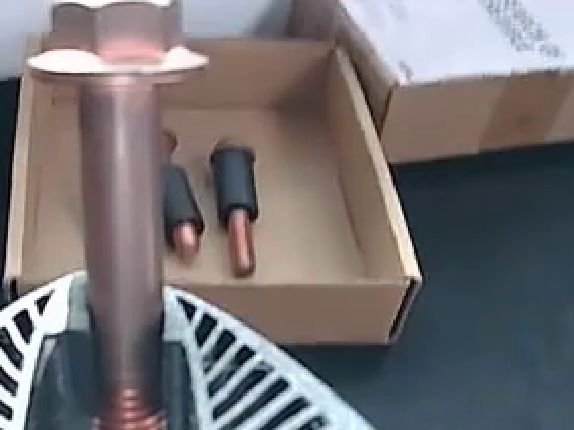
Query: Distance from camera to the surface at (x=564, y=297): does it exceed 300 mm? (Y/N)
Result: Y
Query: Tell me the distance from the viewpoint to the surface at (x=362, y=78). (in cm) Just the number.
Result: 53.8
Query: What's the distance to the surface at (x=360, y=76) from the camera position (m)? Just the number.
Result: 0.541
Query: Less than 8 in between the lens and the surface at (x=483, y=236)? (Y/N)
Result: N
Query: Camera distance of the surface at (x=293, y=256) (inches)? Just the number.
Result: 18.4
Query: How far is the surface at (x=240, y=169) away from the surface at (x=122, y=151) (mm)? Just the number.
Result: 373
